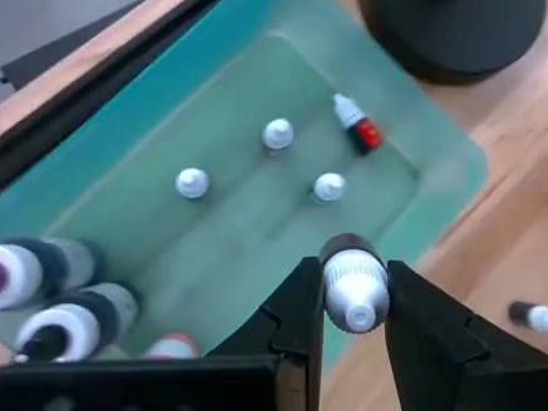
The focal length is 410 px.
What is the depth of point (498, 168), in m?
0.330
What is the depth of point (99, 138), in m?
0.238
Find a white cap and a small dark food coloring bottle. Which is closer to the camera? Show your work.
White cap: pixel (191, 180), depth ≈ 23.7 cm
Small dark food coloring bottle: pixel (93, 314), depth ≈ 19.1 cm
Depths: 19.1 < 23.7
Answer: small dark food coloring bottle
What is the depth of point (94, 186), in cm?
26.7
